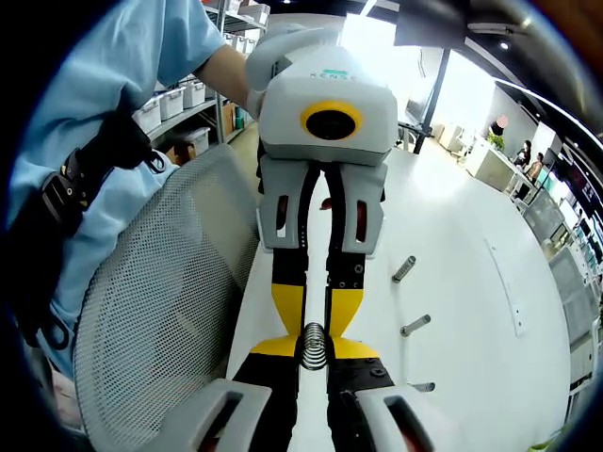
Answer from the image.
sensor-to-point at 409,245 distance - 35.8 centimeters.
depth at the point at 168,217 - 20.4 centimeters.
farther-by the point at 452,144 vs the point at 289,143 - 308.7 centimeters.
the point at 237,344 compared to the point at 270,130, nearer - The point at 270,130.
camera-to-point at 437,331 distance - 24.6 centimeters.
distance the point at 168,217 to the point at 289,143 - 20.1 centimeters.
range the point at 409,245 to the point at 452,144 - 457.7 centimeters.
